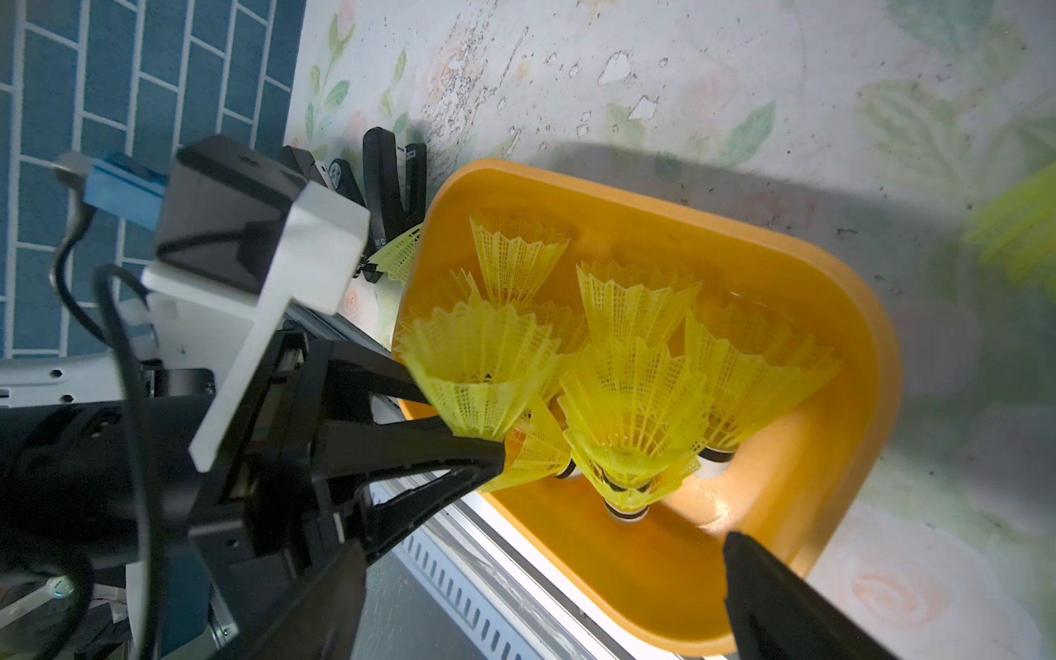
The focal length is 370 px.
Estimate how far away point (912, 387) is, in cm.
16.1
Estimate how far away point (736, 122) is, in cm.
20.1
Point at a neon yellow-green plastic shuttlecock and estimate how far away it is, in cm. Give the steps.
Location: (636, 301)
Edge pixels: (583, 301), (688, 306)
Apparent size = √((688 - 583)² + (306 - 301)²) = 105 px
Real size ≈ 4.8 cm
Distance from the camera = focal length · real size / apparent size = 370 · 4.8 / 105 = 16.9 cm
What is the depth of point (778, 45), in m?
0.19
